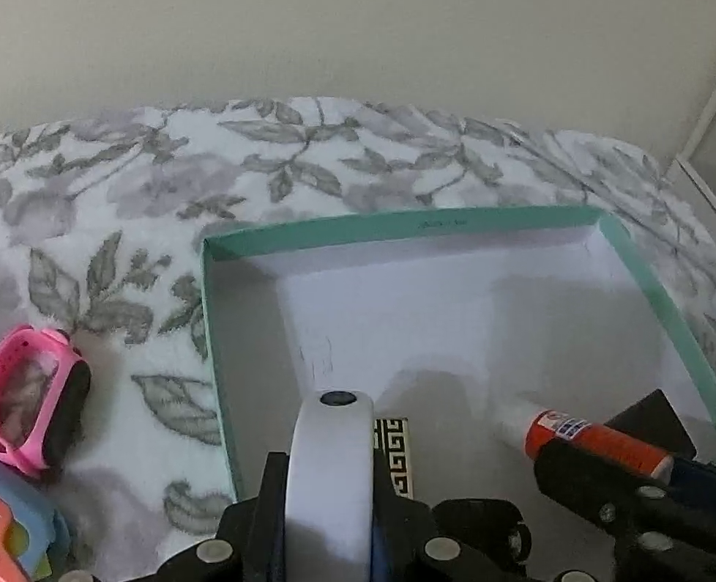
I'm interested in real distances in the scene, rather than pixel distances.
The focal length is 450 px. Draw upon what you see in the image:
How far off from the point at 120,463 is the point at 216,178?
171 millimetres

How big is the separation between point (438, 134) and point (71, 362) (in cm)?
28.3

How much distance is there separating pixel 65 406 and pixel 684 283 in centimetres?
38.6

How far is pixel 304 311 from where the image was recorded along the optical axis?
197 mm

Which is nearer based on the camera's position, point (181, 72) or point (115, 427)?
point (115, 427)

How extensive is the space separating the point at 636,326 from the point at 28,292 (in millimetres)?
333

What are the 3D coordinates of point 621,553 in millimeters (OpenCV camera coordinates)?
(58, 52, 71)

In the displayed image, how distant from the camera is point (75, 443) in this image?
144 millimetres

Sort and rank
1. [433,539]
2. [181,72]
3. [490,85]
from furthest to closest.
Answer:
[490,85]
[181,72]
[433,539]

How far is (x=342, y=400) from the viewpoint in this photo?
115mm

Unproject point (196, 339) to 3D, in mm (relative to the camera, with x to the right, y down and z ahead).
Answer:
(-69, 20, 183)

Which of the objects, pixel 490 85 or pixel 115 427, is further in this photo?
pixel 490 85

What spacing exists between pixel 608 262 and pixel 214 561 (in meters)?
0.27

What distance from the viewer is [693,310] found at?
25.8 centimetres

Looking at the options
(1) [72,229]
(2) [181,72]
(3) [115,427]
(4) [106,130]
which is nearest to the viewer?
(3) [115,427]

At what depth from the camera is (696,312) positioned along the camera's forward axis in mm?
257

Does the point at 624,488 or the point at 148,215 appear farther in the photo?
the point at 148,215

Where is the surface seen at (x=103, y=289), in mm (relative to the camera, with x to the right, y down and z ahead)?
(-121, -4, 191)

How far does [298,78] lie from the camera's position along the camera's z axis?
0.33 metres

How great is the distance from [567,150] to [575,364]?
0.23 meters

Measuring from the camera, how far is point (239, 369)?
6.84 inches

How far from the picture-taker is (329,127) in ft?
1.00

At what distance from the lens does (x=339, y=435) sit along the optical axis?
10.1 centimetres
